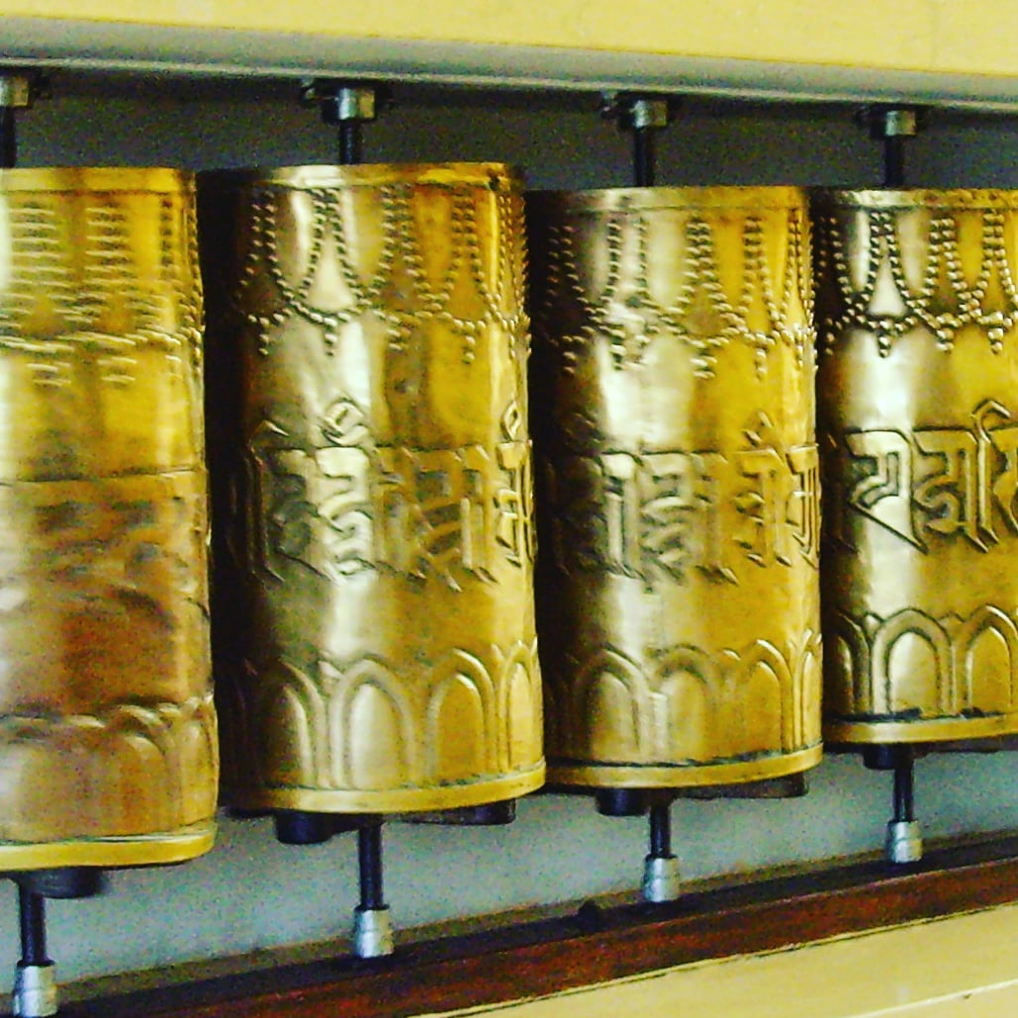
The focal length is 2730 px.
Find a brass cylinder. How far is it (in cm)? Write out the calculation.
Position in the image: (375, 490)
Edge pixels: (364, 169), (385, 810)
Size in the image = sqrt((385 - 364)^2 + (810 - 169)^2) = 641 px
Physical size ≈ 28.7 cm
Depth = focal length * physical size / size in the image = 2730 * 28.7 / 641 = 122.2 cm
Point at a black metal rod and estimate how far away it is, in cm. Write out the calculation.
Position in the image: (371, 867)
Edge pixels: (369, 823), (372, 908)
Size in the image = sqrt((372 - 369)^2 + (908 - 823)^2) = 85 px
Physical size ≈ 4.1 cm
Depth = focal length * physical size / size in the image = 2730 * 4.1 / 85 = 131.7 cm
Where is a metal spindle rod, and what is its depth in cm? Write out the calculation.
Position in the image: (661, 855)
Edge pixels: (656, 794), (662, 901)
Size in the image = sqrt((662 - 656)^2 + (901 - 794)^2) = 107 px
Physical size ≈ 5.6 cm
Depth = focal length * physical size / size in the image = 2730 * 5.6 / 107 = 142.9 cm
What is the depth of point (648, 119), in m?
1.330
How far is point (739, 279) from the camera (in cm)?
128.3
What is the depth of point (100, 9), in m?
1.121
